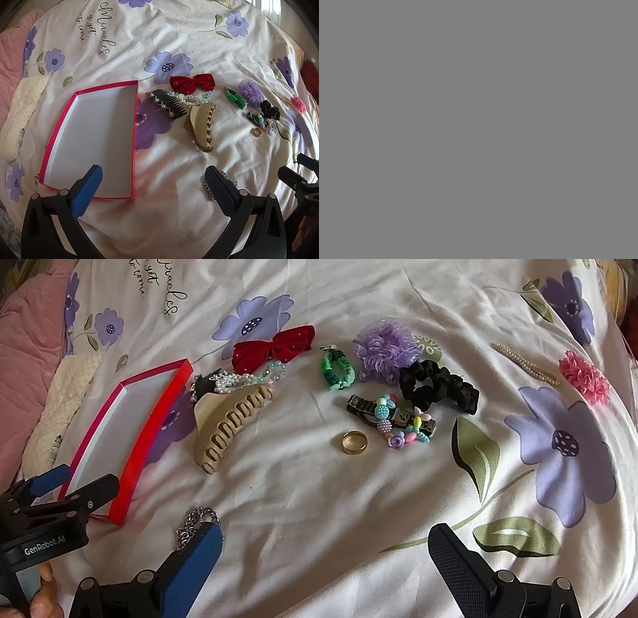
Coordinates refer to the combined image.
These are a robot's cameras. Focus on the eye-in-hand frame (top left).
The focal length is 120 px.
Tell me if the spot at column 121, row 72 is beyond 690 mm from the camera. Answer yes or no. No
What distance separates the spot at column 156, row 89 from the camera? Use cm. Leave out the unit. 33.5
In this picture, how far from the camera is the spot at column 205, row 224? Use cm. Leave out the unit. 11.7
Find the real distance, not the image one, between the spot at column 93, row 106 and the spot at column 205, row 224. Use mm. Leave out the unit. 353
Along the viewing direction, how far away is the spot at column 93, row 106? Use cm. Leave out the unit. 30.1
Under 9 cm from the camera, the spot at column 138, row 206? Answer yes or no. No
